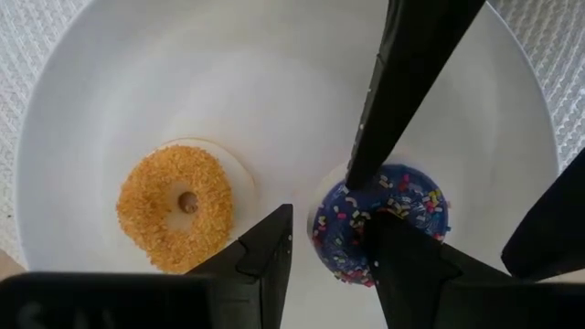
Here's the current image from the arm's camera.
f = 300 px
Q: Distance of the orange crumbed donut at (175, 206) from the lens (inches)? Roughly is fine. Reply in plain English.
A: In this image, the depth of the orange crumbed donut at (175, 206) is roughly 4 in.
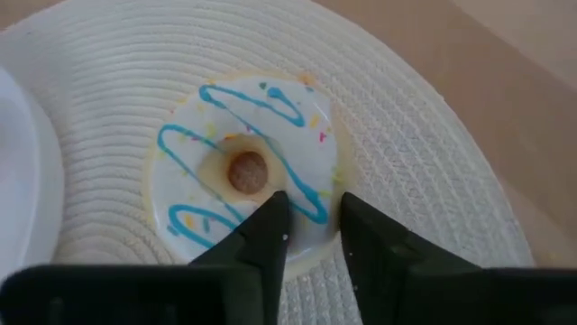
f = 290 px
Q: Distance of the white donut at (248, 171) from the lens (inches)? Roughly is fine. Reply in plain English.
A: In this image, the depth of the white donut at (248, 171) is roughly 4 in.
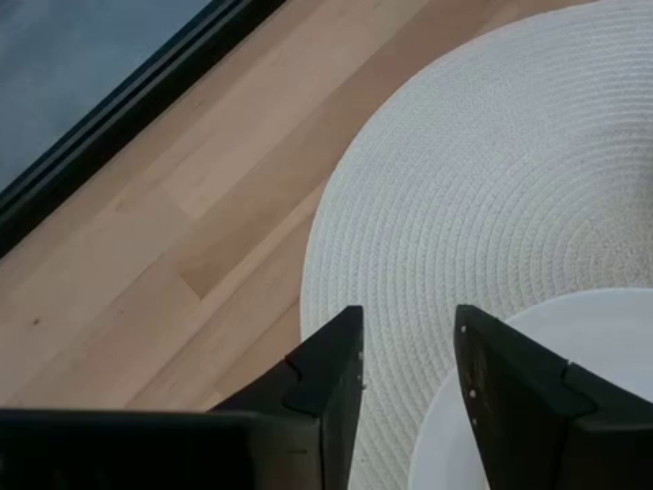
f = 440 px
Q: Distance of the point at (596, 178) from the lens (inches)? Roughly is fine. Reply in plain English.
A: In this image, the depth of the point at (596, 178) is roughly 9 in.
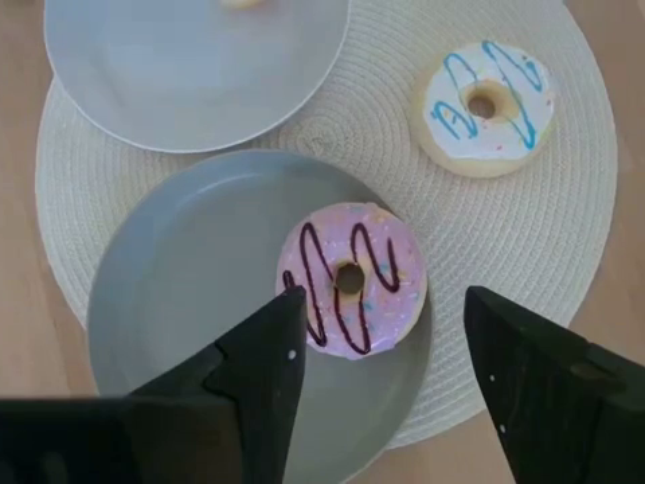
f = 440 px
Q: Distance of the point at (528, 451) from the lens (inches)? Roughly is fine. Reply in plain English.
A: In this image, the depth of the point at (528, 451) is roughly 3 in.
